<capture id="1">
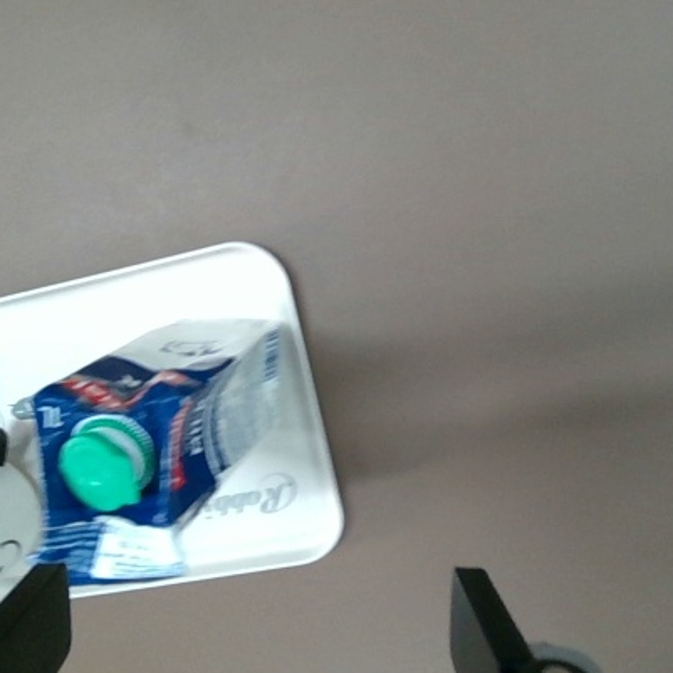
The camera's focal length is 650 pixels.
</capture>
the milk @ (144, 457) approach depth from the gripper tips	0.08 m
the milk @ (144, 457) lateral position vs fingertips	left 0.05 m
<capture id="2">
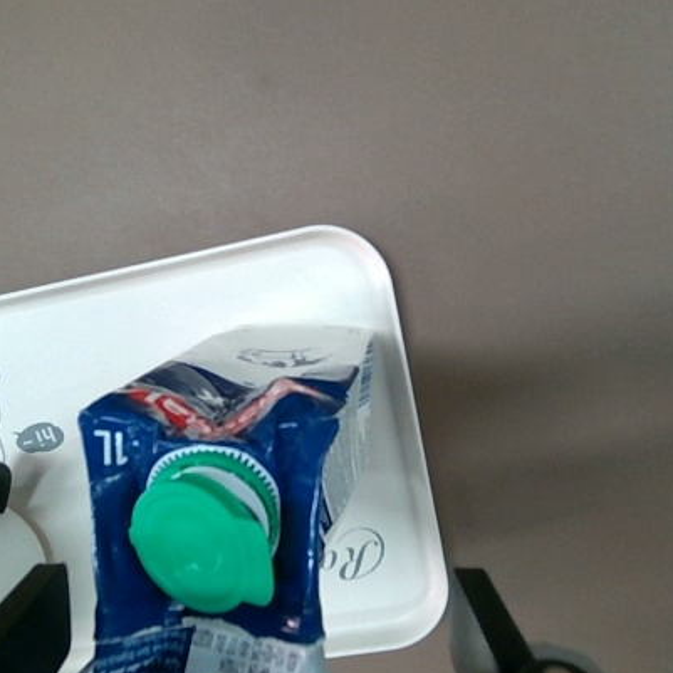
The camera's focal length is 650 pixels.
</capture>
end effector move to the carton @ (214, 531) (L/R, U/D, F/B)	left 0.01 m, up 0.03 m, back 0.03 m
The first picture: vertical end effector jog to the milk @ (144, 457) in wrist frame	up 0.01 m
